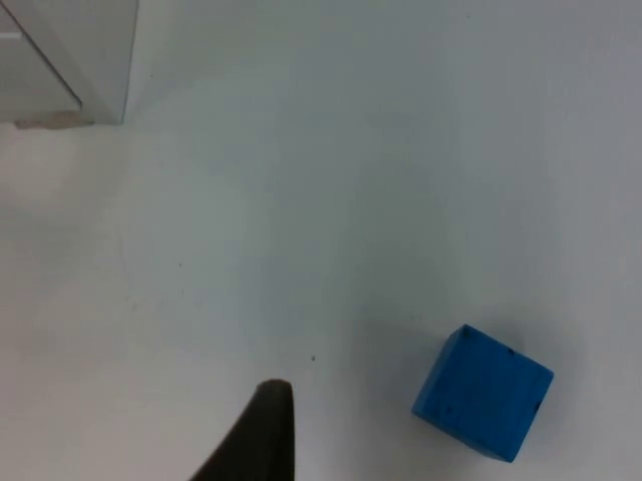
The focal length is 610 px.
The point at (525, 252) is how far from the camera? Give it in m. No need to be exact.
roughly 0.37 metres
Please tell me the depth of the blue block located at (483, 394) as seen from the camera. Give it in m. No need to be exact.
roughly 0.30 metres
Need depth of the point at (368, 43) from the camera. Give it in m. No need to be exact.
roughly 0.42 metres
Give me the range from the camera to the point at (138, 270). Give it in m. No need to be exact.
roughly 0.38 metres
